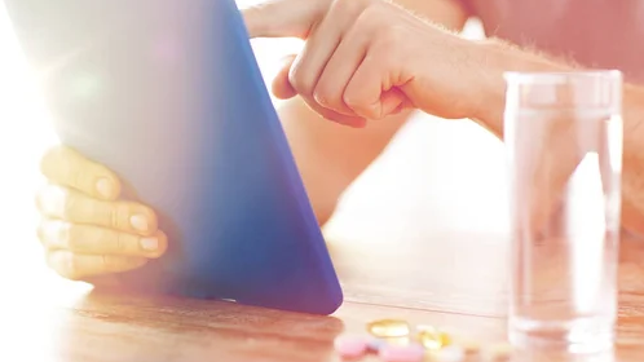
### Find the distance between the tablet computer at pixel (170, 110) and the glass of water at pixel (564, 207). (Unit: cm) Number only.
19.9

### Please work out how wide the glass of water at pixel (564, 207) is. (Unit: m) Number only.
0.051

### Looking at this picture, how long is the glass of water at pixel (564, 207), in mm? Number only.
128

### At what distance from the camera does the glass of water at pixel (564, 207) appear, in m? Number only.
0.660

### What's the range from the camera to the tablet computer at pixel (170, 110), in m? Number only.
0.700

